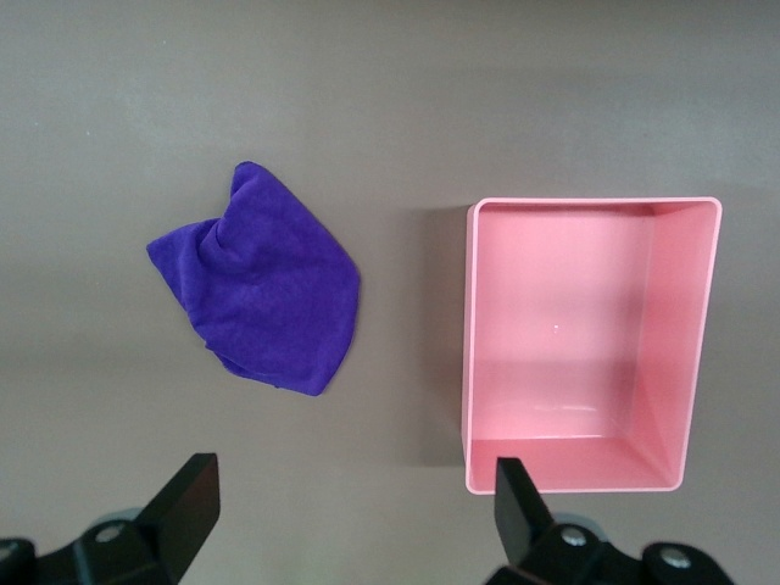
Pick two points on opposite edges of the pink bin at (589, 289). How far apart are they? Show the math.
True size ≈ 33.0 cm
Edges: (587, 490), (594, 200)
Size in pixels = √((594 − 587)² + (490 − 200)²) = 290 px
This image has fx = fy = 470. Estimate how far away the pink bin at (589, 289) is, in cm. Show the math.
Depth = focal length × true size ÷ size in pixels = 470 × 33.0 ÷ 290 = 53.5 cm
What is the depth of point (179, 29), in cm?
50.4
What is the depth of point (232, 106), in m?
0.52
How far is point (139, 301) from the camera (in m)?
0.57
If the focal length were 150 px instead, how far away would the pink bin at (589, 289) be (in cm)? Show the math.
Depth = focal length × true size ÷ size in pixels = 150 × 33.0 ÷ 290 = 17.1 cm
